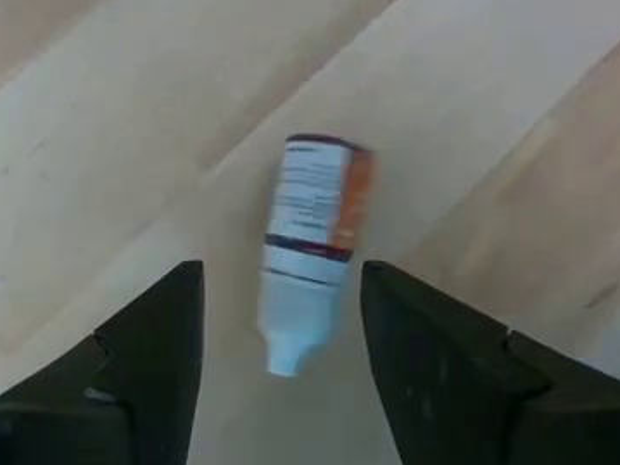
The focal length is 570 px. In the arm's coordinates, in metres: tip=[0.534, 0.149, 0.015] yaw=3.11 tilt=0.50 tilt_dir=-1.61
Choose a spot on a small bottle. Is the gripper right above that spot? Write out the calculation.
Small bottle: at (318, 210)
Spot straight below the gripper: (292, 293)
Error right in the picture ≈ 0.005 m
Error up in the picture ≈ 0.016 m
Picture right, in the arm's axes = (cos(yaw), sin(yaw)) = (cos(3.11), sin(3.11)) = (-1.000, 0.032)
Picture up, in the arm's axes = (-sin(yaw), cos(yaw)) = (-0.032, -1.000)
Move = error right × picture right + error up × picture up = 0.005 × (-1.000, 0.032) + 0.016 × (-0.032, -1.000) = (-0.006, -0.016) m
Target = tip + move = (0.534, 0.149) + (-0.006, -0.016) = (0.528, 0.133) m
Distance to move = √((-0.006)² + (-0.016)²) = 0.017 m
Lined up (within 0.02 m)? 0.017 < 0.02, so yes
